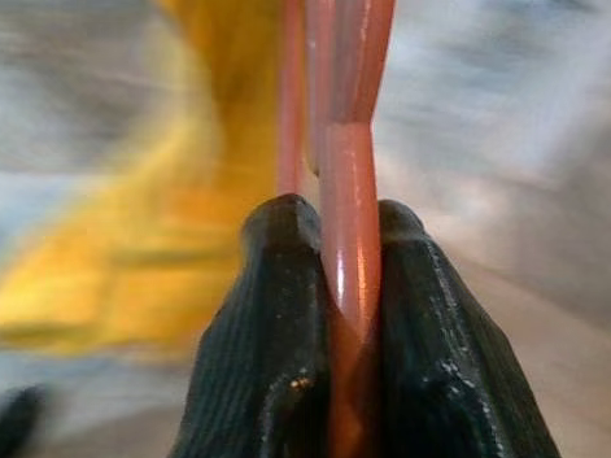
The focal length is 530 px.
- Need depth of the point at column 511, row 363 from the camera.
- 6.1 cm
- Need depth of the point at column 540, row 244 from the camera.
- 86.8 cm
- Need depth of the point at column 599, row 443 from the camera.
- 80.4 cm
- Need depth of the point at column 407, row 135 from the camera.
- 91.8 cm
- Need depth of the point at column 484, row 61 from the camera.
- 100.4 cm
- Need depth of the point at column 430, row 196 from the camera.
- 87.7 cm
